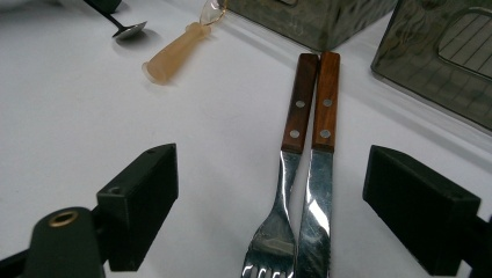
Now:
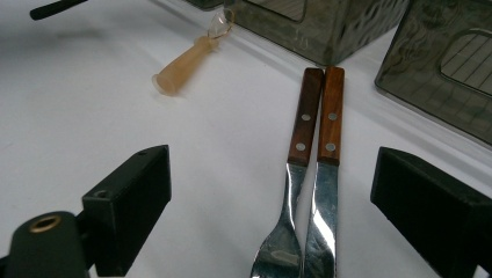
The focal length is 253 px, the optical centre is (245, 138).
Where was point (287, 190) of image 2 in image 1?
[281, 178]
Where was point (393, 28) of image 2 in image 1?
[391, 11]
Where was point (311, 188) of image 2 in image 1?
[305, 175]
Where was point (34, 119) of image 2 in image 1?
[21, 111]
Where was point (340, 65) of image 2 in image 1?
[335, 50]
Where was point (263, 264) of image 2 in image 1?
[257, 253]
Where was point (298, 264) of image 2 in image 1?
[292, 252]
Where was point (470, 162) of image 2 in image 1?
[467, 147]
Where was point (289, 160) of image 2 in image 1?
[283, 147]
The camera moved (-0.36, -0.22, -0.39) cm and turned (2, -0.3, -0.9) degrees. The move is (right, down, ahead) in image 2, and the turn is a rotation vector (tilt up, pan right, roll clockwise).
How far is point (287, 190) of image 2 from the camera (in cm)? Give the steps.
Match in image 1: (281, 178)
Lens distortion: small
With the camera's turn undone = (281, 178) rotated by (-2, 0.3, 0.9) degrees = (282, 188)
Shift in x = 282 - 287 = -5 px, too small to triangulate
Depth ~ 14.6 cm
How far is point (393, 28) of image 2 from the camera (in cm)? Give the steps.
Match in image 1: (391, 11)
Lens distortion: small
With the camera's turn undone = (391, 11) rotated by (-2, 0.3, 0.9) degrees = (392, 24)
Shift in y = 24 - 28 = -4 px, too small to triangulate
Depth ~ 26.9 cm
